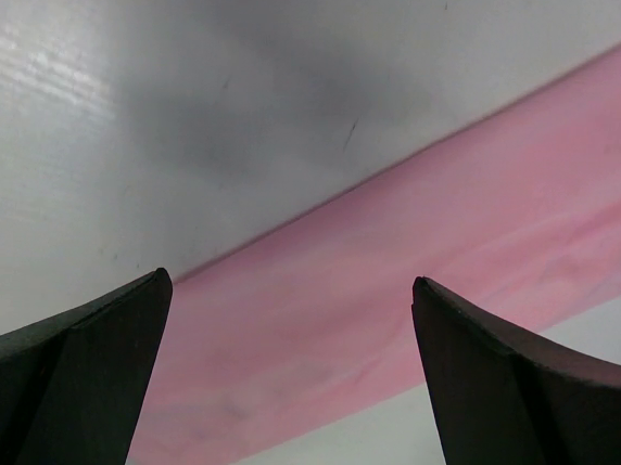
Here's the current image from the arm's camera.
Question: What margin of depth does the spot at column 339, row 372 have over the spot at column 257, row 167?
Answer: Something like 4.7 inches.

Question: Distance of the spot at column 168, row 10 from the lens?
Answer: Approximately 6.3 inches.

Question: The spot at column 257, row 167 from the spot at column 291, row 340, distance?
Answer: I get 5.3 inches.

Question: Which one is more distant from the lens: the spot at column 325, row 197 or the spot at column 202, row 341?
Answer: The farther one is the spot at column 202, row 341.

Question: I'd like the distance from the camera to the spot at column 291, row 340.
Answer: 11.5 inches, roughly.

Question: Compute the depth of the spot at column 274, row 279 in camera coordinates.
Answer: Around 10.0 inches.

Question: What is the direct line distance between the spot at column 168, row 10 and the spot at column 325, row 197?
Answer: That's roughly 4.5 inches.

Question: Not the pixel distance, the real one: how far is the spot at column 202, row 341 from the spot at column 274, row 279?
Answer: About 2.6 inches apart.

